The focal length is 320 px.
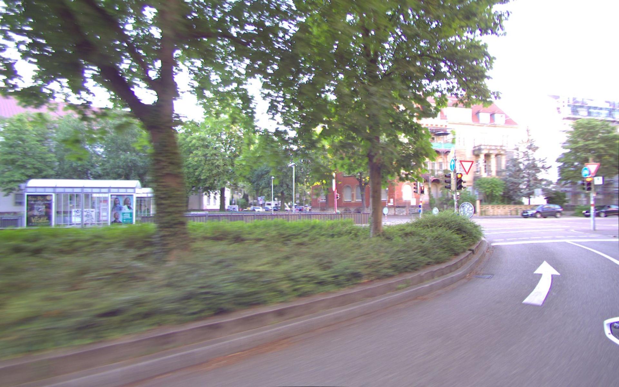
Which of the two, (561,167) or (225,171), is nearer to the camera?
(225,171)

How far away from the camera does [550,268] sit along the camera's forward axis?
752 cm

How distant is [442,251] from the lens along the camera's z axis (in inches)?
304

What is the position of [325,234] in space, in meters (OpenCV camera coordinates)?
(0.39, 1.12, 9.48)

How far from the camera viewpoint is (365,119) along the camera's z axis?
681 cm

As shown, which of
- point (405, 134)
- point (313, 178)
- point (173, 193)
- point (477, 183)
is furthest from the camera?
point (477, 183)

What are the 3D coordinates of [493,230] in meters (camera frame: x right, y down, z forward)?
(9.84, 1.79, 17.21)

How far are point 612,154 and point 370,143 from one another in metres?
51.8

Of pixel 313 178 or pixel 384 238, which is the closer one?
pixel 313 178

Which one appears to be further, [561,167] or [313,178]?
[561,167]

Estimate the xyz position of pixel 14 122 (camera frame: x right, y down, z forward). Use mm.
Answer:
(-30818, -7328, 32952)

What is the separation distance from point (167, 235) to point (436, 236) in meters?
6.89

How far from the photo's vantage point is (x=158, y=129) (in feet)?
18.8

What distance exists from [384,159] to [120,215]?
15520mm

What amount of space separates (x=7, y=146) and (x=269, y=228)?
137 ft

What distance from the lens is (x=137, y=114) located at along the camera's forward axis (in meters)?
5.73

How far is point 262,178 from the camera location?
3705cm

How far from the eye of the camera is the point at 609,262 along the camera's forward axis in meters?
7.99

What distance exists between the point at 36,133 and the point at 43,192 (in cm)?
3265

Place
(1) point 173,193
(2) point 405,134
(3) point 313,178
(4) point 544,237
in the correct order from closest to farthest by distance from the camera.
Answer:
(1) point 173,193, (3) point 313,178, (2) point 405,134, (4) point 544,237

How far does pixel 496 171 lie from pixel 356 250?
53.2m

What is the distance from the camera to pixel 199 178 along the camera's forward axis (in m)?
39.5

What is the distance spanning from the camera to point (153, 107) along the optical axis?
570cm
